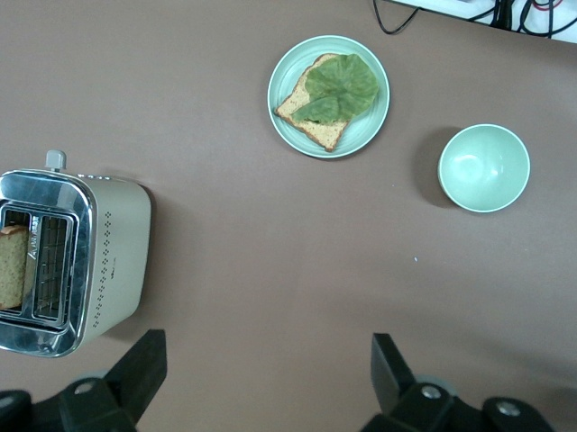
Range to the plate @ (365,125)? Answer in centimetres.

about 58.2 centimetres

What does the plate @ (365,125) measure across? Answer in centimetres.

about 20.0 centimetres

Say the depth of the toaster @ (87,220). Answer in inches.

about 17.9 inches

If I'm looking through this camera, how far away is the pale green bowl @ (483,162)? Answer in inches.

about 22.3 inches

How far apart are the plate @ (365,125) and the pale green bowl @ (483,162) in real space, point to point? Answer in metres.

about 0.201 metres

